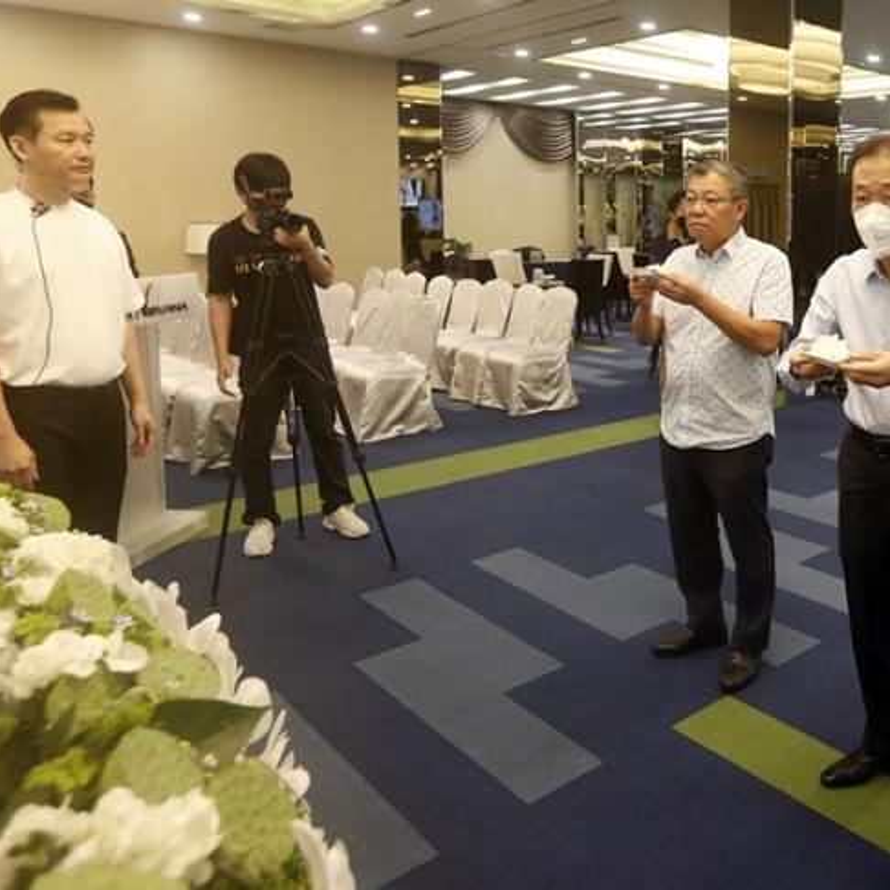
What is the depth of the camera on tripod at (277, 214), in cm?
355.6
